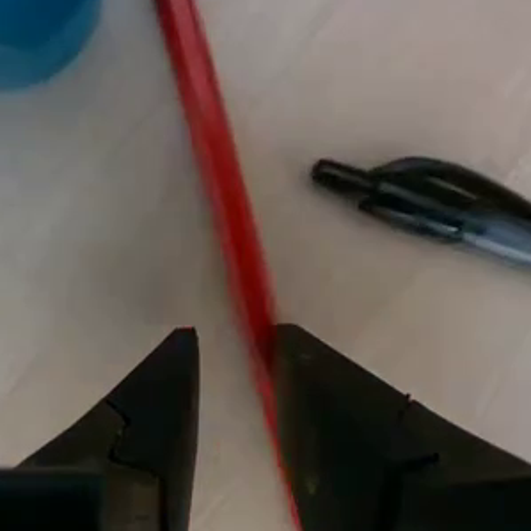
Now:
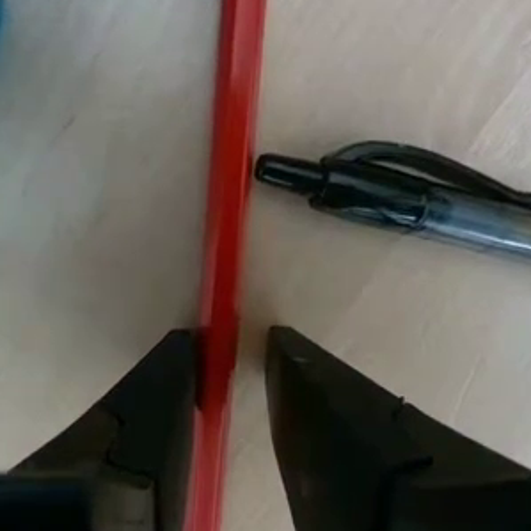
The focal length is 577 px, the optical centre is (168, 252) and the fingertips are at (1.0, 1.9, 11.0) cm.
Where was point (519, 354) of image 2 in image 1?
out of view
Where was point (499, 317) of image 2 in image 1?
[528, 329]
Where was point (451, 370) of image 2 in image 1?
[477, 376]
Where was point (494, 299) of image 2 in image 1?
[525, 314]
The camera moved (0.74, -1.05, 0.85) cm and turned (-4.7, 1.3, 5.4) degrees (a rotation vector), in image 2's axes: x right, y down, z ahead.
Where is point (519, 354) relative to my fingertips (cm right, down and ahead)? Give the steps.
In image 1: out of view, so can't triangulate
Depth by eye ≈ 9.3 cm
Right of the camera = (x - centre x) * depth / focal length = (519 - 168) * 9.3 / 577 = 5.7 cm
Down from the camera = (y - centre y) * depth / focal length = (354 - 252) * 9.3 / 577 = 1.6 cm
From the fingertips = (right, down, depth) - fingertips = (5.7, 1.6, 9.3) - (1.0, 1.9, 11.0) = (4.7, -0.3, -1.7) cm
Between the fingers? maybe
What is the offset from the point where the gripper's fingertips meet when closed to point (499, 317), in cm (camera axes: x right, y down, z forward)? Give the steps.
In image 1: (528, 329)
Lens distortion: small
Without the rotation = (528, 329) rotated by (4.7, -1.3, -5.4) degrees = (512, 248)
Disparity in y = 248 - 317 = -69 px
Pixels from centre = 248 - 252 = -4 px
Depth = (focal length * move down - pixels from centre * move ahead) / disparity = (577 * (-1.05) - (-4) * 0.85) / (-69) = (-605.85 - (-3.4)) / (-69) = -602.45 / (-69) = 8.7 cm
Right of the camera = (x - centre x) * depth / focal length = (499 - 168) * 8.7 / 577 = 5.0 cm
Down from the camera = (y - centre y) * depth / focal length = (317 - 252) * 8.7 / 577 = 1.0 cm
From the fingertips = (right, down, depth) - fingertips = (5.0, 1.0, 8.7) - (1.0, 1.9, 11.0) = (4.0, -0.9, -2.3) cm
Between the fingers? maybe
